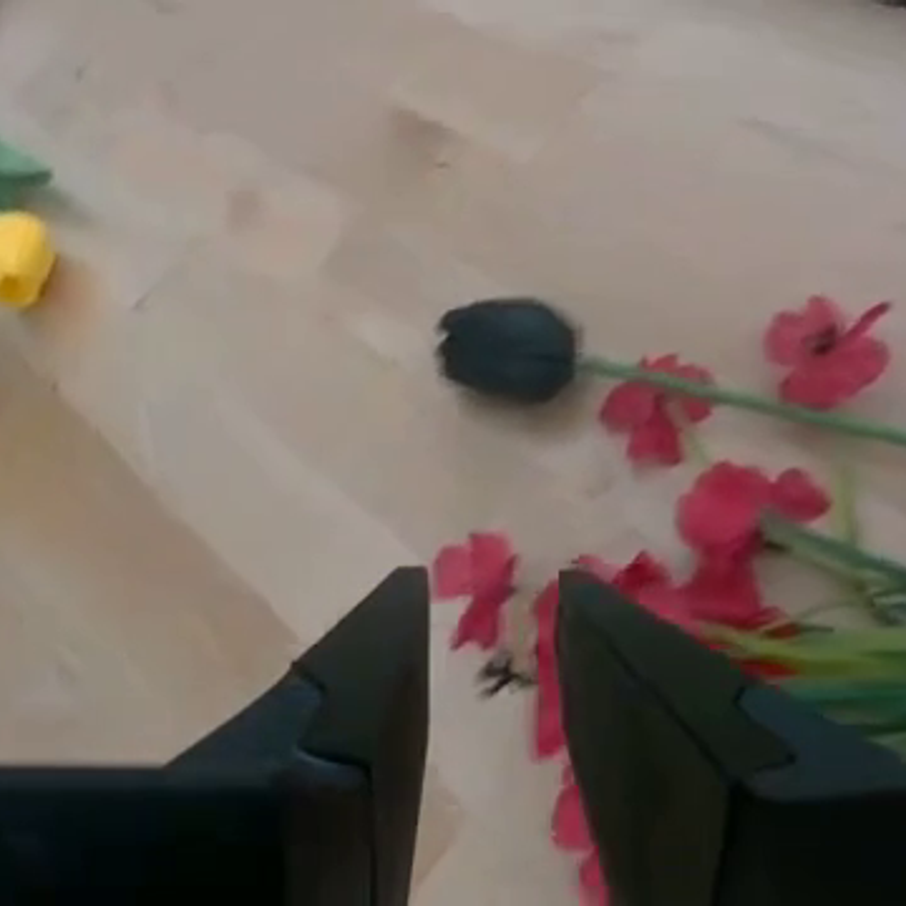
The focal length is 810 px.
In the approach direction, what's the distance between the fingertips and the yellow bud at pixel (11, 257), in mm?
That'd be 271 millimeters.

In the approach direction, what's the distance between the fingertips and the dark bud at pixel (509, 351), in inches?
Still 6.0 inches.

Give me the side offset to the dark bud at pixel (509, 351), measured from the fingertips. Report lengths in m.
Just about 0.017 meters to the right.

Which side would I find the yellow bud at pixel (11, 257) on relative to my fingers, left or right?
Left, judging by the image.

